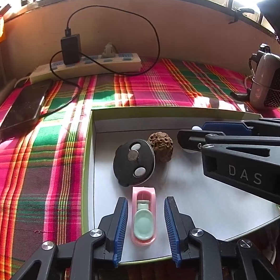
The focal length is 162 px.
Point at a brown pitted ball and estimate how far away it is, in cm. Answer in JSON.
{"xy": [160, 146], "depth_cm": 14.8}
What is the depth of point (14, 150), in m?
0.161
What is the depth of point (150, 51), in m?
0.384
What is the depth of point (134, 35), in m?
0.336
